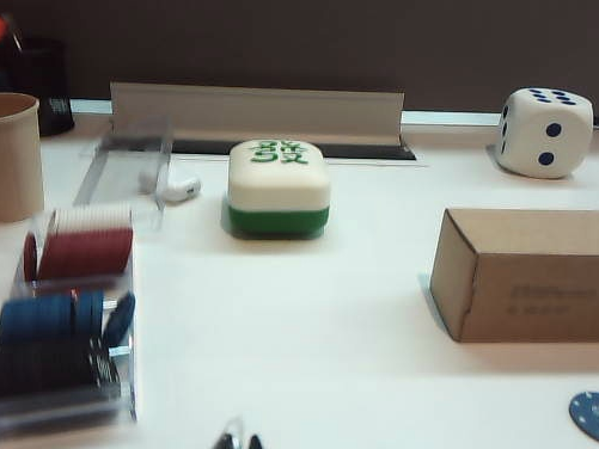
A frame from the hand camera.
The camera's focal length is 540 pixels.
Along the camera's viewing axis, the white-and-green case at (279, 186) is 44.1 cm out.
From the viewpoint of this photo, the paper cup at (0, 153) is 44.1 cm away.
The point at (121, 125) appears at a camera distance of 70.0 cm.
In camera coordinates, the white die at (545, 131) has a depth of 59.1 cm.
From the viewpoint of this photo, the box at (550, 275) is 33.6 cm away.
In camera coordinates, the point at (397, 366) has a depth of 33.4 cm.
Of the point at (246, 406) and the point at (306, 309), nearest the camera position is the point at (246, 406).
